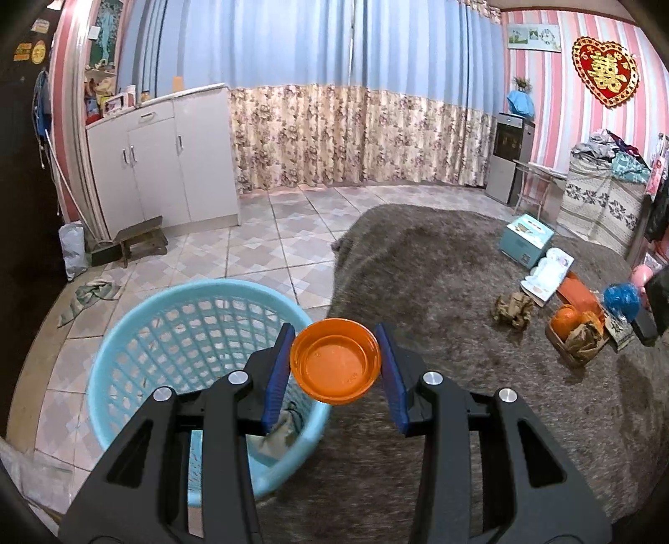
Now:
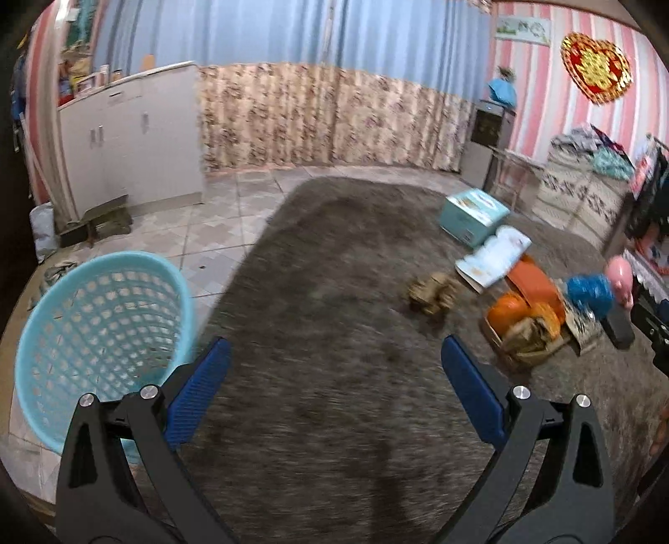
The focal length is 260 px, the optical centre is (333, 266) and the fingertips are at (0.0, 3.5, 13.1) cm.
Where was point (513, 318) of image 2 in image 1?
[571, 324]
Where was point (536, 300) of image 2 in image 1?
[583, 309]
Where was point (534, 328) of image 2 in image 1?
[588, 331]
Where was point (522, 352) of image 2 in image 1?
[581, 350]
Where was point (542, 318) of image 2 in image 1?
[591, 322]
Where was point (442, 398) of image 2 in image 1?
[532, 389]
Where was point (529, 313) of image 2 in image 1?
[581, 320]
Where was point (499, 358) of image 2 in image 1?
[563, 357]
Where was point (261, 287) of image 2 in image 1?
[380, 313]
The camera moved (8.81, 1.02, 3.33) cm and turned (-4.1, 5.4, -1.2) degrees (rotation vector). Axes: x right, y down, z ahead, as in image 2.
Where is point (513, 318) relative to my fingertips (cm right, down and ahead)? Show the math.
In image 1: (571, 324)
Lens distortion: too large to triangulate
Depth by eye ≈ 19.3 cm
Right of the camera ≈ 16.5 cm
Down from the camera ≈ 4.7 cm
From the fingertips = (right, down, depth) - fingertips = (16.5, 4.7, 19.3) - (0.0, 3.5, 13.1) = (16.5, 1.2, 6.2) cm
Is that point where the fingertips would close? no
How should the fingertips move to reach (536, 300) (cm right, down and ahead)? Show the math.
In image 1: (583, 309)
Lens distortion: too large to triangulate
Depth by eye ≈ 23.1 cm
Right of the camera ≈ 23.7 cm
Down from the camera ≈ 3.9 cm
From the fingertips = (right, down, depth) - fingertips = (23.7, 3.9, 23.1) - (0.0, 3.5, 13.1) = (23.7, 0.4, 10.0) cm
Is that point where the fingertips would close? no
